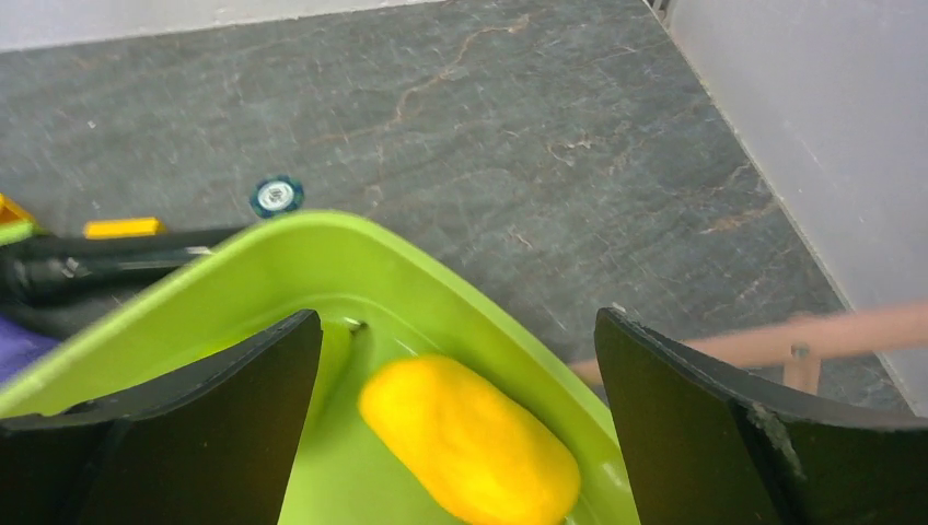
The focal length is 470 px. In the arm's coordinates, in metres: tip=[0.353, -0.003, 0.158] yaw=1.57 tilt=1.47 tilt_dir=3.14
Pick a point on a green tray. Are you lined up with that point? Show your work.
Green tray: pixel (320, 261)
Spot straight below the gripper: (461, 405)
Offset right in the picture ≈ -0.082 m
Offset up in the picture ≈ 0.086 m
Picture right, in the arm's axes = (cos(yaw), sin(yaw)) = (cos(1.57), sin(1.57)) = (0.001, 1.000)
Picture up, in the arm's axes = (-sin(yaw), cos(yaw)) = (-1.000, 0.001)
Move = offset right * picture right + offset up * picture up = -0.082 * (0.001, 1.000) + 0.086 * (-1.000, 0.001) = (-0.086, -0.082) m
Goal = tip + move = (0.353, -0.003) + (-0.086, -0.082) = (0.267, -0.085) m
Distance to move = sqrt((-0.086)^2 + (-0.082)^2) = 0.119 m
Lined up (within 0.02 m)? 0.119 >= 0.02, so no
